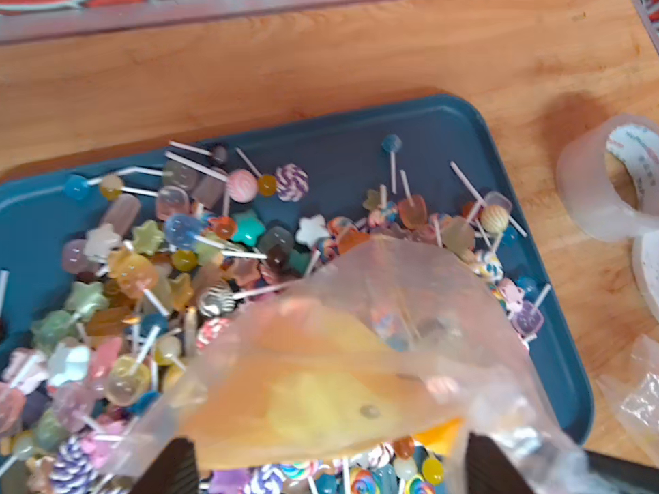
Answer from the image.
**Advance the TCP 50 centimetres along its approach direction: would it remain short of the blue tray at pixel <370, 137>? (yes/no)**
No

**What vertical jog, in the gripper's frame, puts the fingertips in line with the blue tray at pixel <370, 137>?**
Down 3.7 centimetres

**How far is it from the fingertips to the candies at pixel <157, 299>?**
20.7 centimetres

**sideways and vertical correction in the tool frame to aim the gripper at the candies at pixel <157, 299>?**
Left 10.0 centimetres; down 8.7 centimetres

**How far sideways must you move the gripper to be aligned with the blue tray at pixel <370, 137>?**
Right 3.8 centimetres

